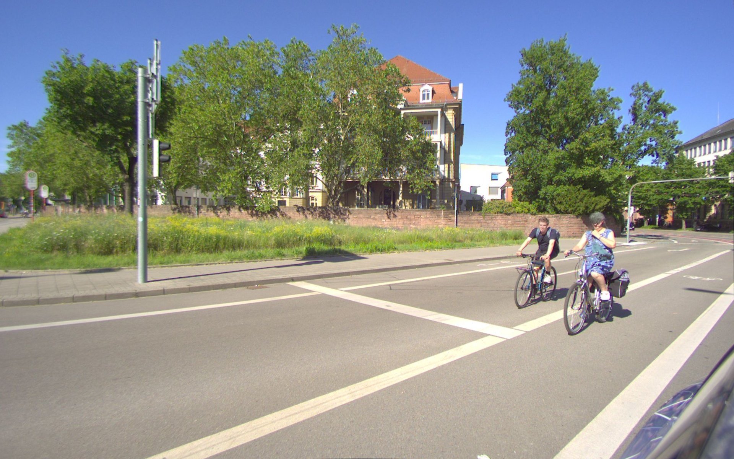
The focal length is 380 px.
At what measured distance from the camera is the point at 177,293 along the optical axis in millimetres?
8072

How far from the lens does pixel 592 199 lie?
1429 inches

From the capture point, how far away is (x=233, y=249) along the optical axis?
1361cm

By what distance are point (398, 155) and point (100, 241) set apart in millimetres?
32855

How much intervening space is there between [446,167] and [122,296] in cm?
4361

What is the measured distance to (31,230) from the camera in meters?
11.6

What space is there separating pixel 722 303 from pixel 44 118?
91.0 ft

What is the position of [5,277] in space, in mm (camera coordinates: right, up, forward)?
(-8070, -1129, 8586)

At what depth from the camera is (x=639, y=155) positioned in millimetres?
38053

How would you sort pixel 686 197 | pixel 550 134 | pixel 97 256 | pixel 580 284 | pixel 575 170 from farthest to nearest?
pixel 686 197 > pixel 550 134 > pixel 575 170 > pixel 97 256 > pixel 580 284

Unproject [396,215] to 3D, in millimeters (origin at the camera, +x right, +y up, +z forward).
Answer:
(3292, 903, 36282)

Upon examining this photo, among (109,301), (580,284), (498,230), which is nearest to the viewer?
(580,284)

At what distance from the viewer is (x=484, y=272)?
1184 cm

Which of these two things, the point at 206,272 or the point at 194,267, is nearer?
the point at 206,272

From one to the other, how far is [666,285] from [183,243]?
13967 mm

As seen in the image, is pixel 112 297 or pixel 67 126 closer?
pixel 112 297

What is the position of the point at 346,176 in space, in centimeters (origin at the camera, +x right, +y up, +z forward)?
(-197, 581, 4773)

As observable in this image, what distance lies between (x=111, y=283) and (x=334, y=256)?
7494 millimetres

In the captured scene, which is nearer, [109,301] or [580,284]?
[580,284]

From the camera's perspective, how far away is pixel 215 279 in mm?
9002

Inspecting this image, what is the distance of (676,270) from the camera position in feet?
41.9

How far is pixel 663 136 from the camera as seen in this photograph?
35.7m

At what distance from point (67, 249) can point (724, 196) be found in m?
91.3
